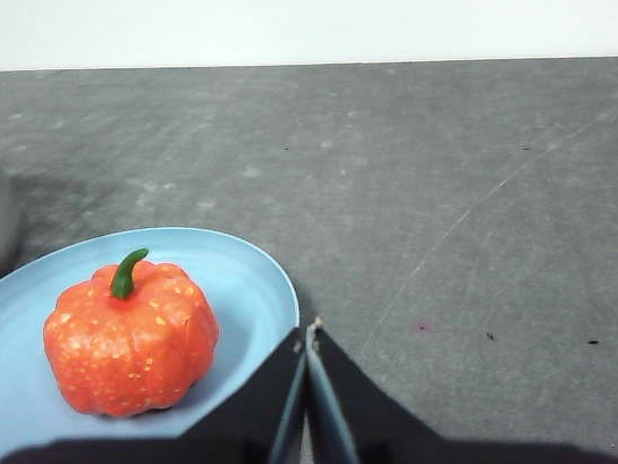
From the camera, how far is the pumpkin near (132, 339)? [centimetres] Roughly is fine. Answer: Somewhere near 22 centimetres.
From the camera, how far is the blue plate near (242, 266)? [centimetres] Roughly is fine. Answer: Somewhere near 33 centimetres.
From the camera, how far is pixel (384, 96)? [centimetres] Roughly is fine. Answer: Somewhere near 60 centimetres.
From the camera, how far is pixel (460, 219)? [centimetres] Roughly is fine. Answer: Somewhere near 38 centimetres.
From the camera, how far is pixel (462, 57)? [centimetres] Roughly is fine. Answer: Somewhere near 70 centimetres.
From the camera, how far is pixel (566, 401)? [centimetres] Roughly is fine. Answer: Somewhere near 25 centimetres.
